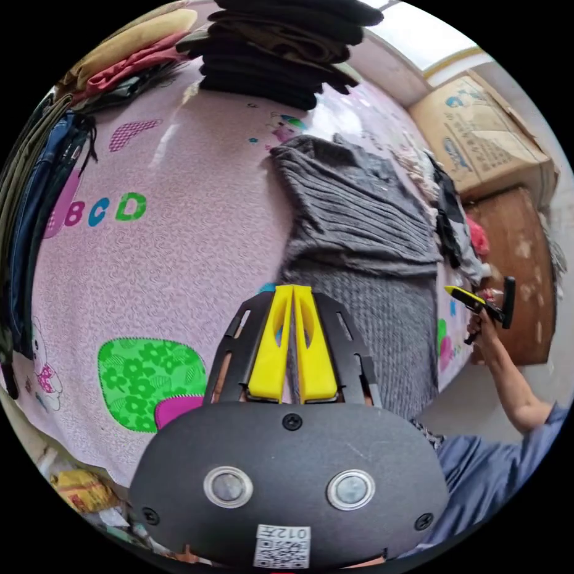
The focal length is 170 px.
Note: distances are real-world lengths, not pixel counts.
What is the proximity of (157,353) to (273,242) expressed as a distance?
21.7 centimetres

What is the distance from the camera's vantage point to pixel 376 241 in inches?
12.45

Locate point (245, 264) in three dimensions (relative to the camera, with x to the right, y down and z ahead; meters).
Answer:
(-0.055, -0.030, 0.229)

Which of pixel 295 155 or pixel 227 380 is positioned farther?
pixel 295 155

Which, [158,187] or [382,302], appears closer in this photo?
[158,187]

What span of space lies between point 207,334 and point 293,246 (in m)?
0.16

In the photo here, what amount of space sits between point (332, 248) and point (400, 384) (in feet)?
1.22

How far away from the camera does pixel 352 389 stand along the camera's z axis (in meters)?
0.06

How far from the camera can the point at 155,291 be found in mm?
177

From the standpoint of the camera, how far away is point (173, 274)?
189mm

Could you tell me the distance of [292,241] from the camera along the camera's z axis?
0.25 meters

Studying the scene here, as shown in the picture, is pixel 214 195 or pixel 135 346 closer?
pixel 135 346

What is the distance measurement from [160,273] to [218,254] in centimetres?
7.9

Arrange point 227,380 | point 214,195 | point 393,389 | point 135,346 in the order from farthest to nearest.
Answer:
point 393,389 > point 214,195 > point 135,346 > point 227,380

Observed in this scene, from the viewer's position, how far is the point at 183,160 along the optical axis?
0.20m

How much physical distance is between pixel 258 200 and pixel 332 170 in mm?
168

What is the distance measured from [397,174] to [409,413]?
0.71m

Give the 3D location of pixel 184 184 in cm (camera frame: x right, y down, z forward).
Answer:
(-14.8, -14.8, 20.0)

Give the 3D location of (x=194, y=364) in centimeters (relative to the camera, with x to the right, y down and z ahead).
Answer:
(-11.6, 9.7, 18.7)

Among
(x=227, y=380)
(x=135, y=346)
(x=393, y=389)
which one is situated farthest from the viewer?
(x=393, y=389)

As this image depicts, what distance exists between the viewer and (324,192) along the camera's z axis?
27.4 centimetres

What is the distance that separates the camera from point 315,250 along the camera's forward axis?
246 millimetres

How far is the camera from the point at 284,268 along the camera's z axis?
244mm
